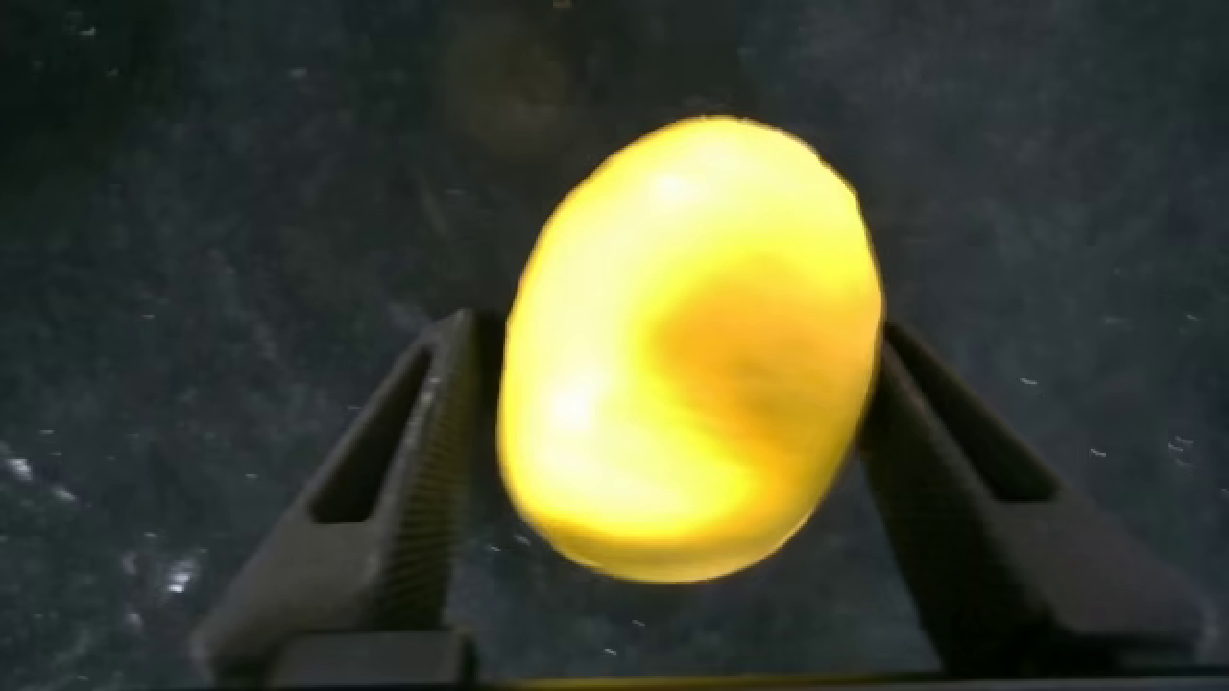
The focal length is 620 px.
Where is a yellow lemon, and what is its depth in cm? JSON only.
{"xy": [698, 317], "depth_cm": 8.2}
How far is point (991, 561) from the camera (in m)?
0.069
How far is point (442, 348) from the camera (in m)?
0.106
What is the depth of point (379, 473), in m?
0.086
